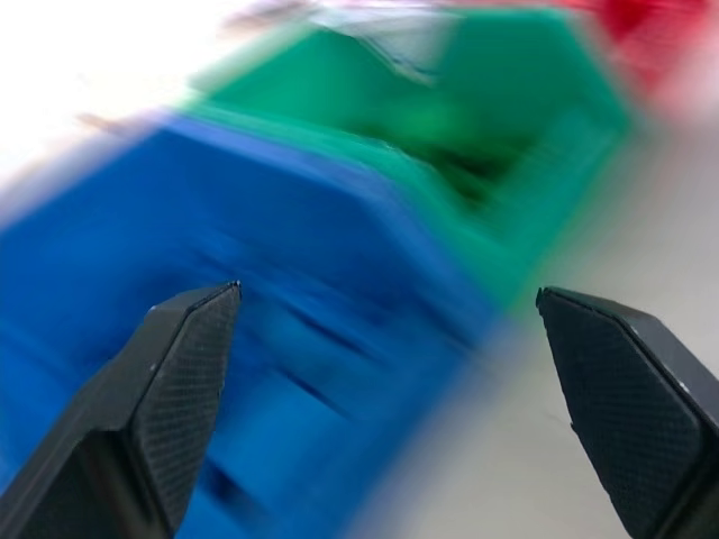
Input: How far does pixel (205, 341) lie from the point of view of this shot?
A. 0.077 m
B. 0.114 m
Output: A
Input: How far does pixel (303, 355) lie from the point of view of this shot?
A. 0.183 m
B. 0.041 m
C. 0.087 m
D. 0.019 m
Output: A
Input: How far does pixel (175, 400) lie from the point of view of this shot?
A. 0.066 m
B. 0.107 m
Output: A
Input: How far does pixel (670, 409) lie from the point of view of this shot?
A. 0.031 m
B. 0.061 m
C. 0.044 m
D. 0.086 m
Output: B
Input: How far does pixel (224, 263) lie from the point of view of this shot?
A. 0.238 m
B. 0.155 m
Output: A
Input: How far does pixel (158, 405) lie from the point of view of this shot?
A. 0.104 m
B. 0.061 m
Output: B
